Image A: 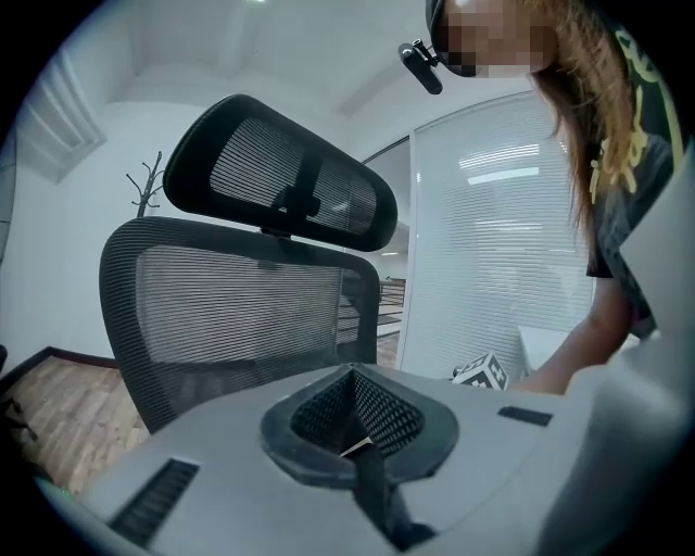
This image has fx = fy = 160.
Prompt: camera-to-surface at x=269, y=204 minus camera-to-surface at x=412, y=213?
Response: -93.3 centimeters, approximately.

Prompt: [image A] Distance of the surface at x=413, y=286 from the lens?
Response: The depth is 113.2 centimeters.

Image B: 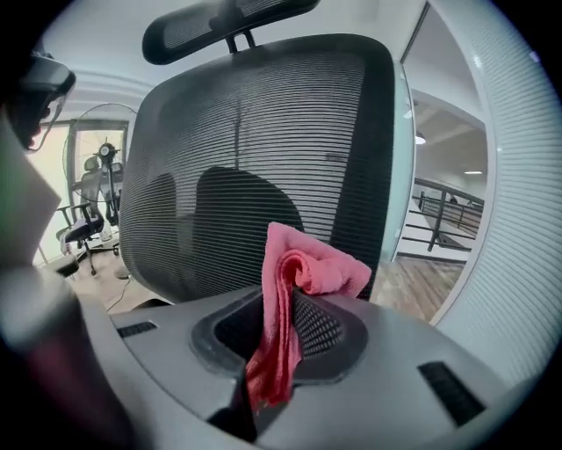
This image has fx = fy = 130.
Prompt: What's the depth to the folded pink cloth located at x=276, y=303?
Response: It's 9.2 centimeters away.

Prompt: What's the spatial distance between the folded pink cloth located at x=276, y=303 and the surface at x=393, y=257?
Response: Looks like 175.6 centimeters.

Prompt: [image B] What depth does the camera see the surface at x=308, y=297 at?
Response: About 8.4 centimeters from the camera.

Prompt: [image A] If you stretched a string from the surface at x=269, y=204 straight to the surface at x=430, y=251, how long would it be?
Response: That's roughly 106.8 centimeters.

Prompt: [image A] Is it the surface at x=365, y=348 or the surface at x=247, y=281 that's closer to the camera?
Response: The surface at x=247, y=281, by the look of it.

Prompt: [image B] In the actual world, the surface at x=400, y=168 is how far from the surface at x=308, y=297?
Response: That's roughly 153.3 centimeters.

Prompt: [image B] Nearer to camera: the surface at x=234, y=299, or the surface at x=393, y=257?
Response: That's the surface at x=234, y=299.

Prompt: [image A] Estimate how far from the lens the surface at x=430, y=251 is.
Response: Roughly 104.1 centimeters from the viewpoint.

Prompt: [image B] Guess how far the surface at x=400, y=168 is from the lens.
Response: The depth is 96.2 centimeters.

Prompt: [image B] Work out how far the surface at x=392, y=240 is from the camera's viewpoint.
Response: Around 118.0 centimeters.

